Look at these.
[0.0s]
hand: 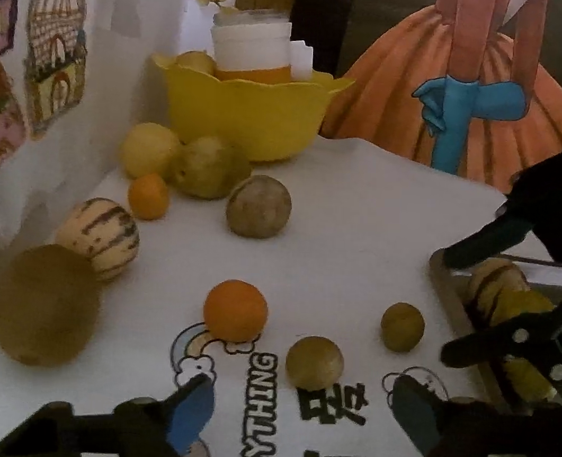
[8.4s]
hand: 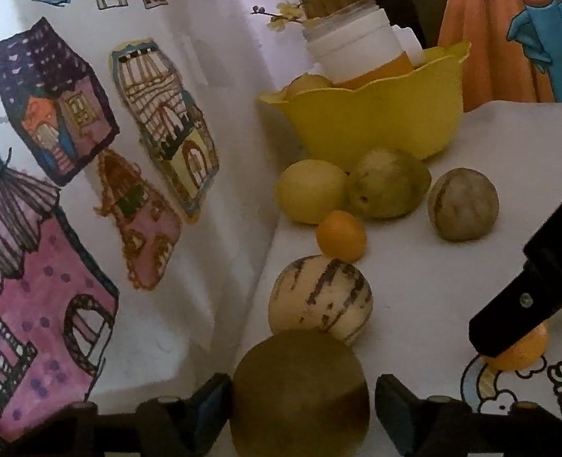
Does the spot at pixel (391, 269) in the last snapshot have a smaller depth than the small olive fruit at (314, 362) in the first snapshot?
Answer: No
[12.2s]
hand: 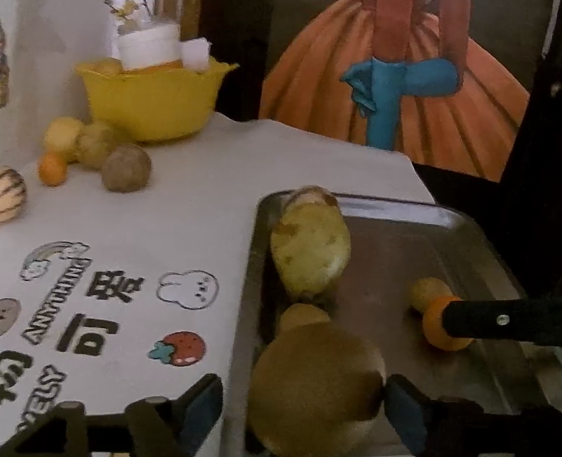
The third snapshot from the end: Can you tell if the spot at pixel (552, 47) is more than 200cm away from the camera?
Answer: No
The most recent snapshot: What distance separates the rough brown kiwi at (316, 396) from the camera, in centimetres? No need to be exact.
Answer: Roughly 12cm
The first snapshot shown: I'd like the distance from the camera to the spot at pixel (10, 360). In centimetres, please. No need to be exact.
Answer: Roughly 16cm
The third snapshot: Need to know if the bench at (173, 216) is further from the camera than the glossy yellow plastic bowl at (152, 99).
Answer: No
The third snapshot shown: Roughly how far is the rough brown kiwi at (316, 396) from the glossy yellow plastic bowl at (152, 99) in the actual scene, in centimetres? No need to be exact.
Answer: Roughly 40cm
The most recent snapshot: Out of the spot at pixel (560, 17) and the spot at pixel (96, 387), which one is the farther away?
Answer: The spot at pixel (560, 17)
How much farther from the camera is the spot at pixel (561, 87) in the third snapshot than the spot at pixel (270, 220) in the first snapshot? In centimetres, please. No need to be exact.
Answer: 43cm
